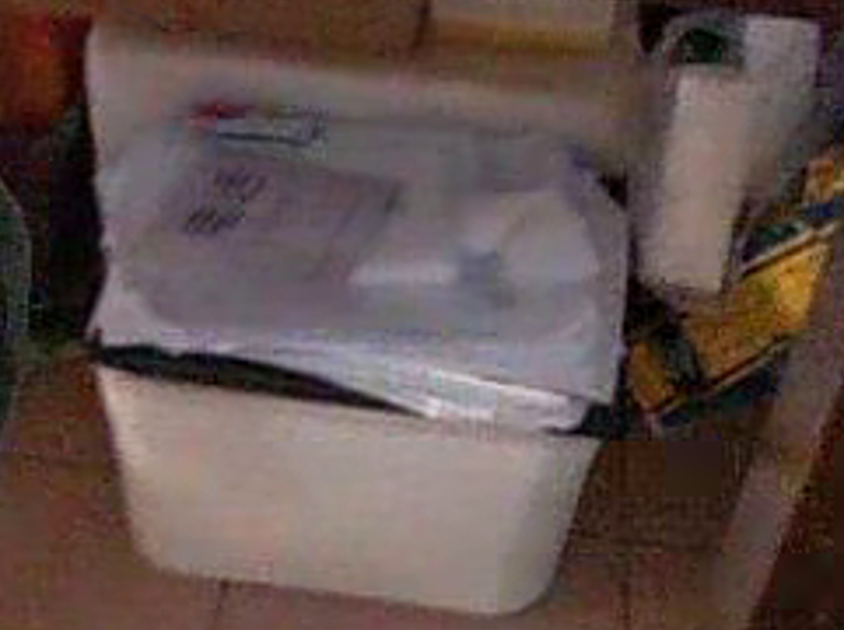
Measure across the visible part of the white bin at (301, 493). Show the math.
True size ≈ 29.8 cm
Edge pixels: (121, 467), (564, 531)
Size in the image = sqrt((564 - 121)^2 + (531 - 467)^2) = 448 px
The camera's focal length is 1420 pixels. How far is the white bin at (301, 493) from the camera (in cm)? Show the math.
Distance = focal length * true size / size in the image = 1420 * 29.8 / 448 = 94.5 cm
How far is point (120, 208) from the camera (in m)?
0.92
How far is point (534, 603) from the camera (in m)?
1.01
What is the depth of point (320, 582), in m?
1.01
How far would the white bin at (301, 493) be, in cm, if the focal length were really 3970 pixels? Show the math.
Distance = focal length * true size / size in the image = 3970 * 29.8 / 448 = 264.1 cm
